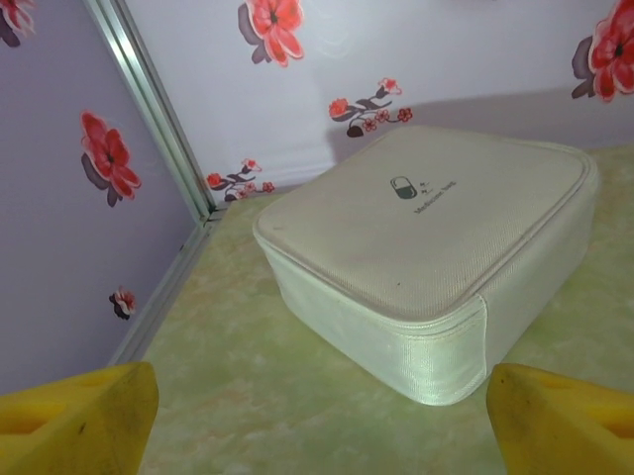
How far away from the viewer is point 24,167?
1.280ft

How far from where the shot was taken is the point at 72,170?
1.465 feet

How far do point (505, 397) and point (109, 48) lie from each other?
24.10 inches

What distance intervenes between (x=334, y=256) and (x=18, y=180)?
1.080ft

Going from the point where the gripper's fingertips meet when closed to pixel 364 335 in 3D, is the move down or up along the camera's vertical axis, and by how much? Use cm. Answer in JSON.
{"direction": "down", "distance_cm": 4.2}

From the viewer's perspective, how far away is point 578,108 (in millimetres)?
504

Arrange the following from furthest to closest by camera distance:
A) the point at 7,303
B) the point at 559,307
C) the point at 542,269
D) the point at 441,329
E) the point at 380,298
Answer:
1. the point at 7,303
2. the point at 559,307
3. the point at 542,269
4. the point at 380,298
5. the point at 441,329

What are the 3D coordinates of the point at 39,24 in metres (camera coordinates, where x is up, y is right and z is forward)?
(0.235, -0.306, 0.425)

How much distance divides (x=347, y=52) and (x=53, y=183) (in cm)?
38.5

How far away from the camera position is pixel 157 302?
50.4 centimetres

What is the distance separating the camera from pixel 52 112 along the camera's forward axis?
42.8cm

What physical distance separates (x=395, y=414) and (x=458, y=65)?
428 millimetres

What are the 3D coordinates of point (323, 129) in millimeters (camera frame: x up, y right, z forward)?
(160, 9, 576)

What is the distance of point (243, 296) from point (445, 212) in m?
0.239

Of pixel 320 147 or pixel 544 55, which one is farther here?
pixel 320 147

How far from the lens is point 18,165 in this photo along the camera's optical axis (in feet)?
1.263

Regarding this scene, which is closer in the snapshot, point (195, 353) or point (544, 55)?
point (195, 353)

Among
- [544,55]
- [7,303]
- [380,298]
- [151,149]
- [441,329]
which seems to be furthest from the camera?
[151,149]

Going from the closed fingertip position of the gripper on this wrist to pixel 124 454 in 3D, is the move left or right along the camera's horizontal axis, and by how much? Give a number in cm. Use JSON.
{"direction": "left", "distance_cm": 4.1}

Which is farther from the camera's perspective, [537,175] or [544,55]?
[544,55]

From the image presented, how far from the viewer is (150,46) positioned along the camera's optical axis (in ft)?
1.785

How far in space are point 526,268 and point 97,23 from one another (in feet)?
1.889

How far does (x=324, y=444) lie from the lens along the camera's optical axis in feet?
0.921

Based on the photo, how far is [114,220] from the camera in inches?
19.64

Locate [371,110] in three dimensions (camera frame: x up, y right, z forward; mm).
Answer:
(179, 77, 548)

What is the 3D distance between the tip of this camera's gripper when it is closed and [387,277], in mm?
182

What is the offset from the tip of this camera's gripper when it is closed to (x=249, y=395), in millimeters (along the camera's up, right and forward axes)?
(-105, -59, 234)
